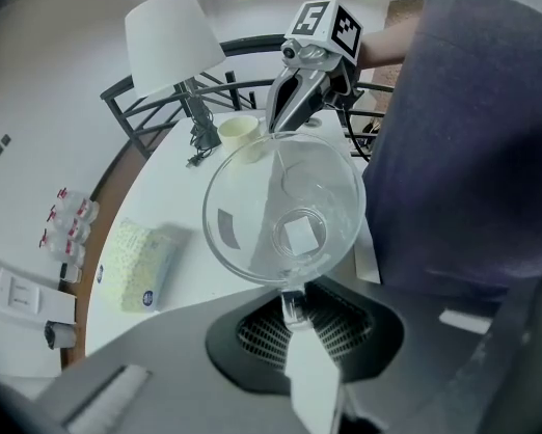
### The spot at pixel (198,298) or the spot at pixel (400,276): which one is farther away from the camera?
In terms of distance to the camera, between the spot at pixel (198,298) and the spot at pixel (400,276) the larger belongs to the spot at pixel (198,298).

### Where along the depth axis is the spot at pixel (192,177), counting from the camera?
The spot at pixel (192,177) sits 36.2 centimeters from the camera.

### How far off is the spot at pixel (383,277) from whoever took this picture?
In this image, the depth of the spot at pixel (383,277) is roughly 20.0 centimeters.

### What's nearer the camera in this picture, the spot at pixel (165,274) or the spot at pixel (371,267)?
The nearer to the camera, of the spot at pixel (165,274) and the spot at pixel (371,267), is the spot at pixel (371,267).

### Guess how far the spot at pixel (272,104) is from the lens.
The camera is separated from the spot at pixel (272,104) by 19.0 centimeters.

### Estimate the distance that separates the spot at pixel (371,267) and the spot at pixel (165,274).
The direct distance between the spot at pixel (371,267) and the spot at pixel (165,274) works out to 34.2 centimeters.

